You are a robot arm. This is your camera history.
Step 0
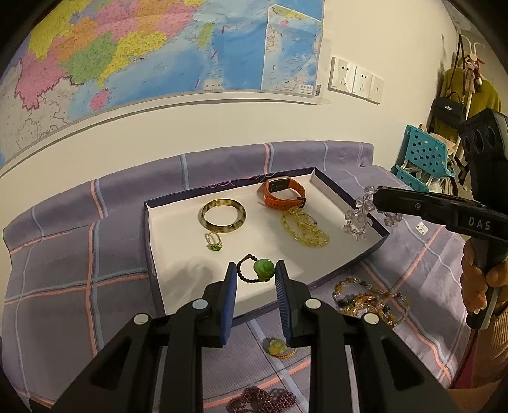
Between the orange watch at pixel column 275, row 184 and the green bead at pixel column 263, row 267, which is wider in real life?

The orange watch.

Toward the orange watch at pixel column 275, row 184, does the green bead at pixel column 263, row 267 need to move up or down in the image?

Up.

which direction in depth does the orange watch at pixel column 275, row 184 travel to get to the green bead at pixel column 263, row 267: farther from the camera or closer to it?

Closer.

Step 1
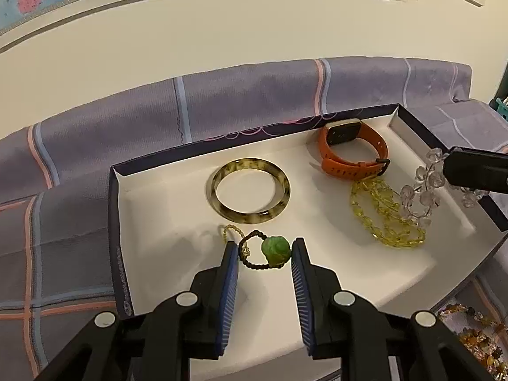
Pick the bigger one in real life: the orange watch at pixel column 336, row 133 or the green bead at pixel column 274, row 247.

The orange watch.

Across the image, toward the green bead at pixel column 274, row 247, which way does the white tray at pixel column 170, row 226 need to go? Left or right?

Right.

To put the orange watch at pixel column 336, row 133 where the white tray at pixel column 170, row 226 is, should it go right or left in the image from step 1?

Left.

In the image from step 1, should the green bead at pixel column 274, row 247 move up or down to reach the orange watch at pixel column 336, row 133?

Up.

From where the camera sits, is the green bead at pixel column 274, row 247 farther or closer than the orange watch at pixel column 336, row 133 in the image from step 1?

Closer.

